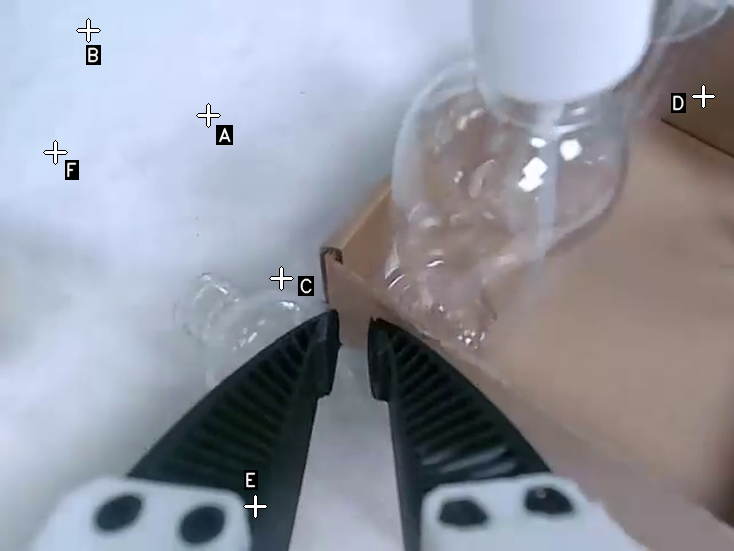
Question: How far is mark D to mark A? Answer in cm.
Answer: About 19.3cm.

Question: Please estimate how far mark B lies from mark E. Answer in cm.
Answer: About 24.6cm.

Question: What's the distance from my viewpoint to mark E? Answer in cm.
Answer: About 8.1cm.

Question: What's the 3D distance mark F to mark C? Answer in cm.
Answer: About 10.9cm.

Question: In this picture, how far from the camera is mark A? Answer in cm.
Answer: About 21.7cm.

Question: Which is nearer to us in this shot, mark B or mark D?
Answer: Mark D.

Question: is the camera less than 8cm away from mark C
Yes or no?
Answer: No.

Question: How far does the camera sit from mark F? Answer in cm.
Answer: About 20.6cm.

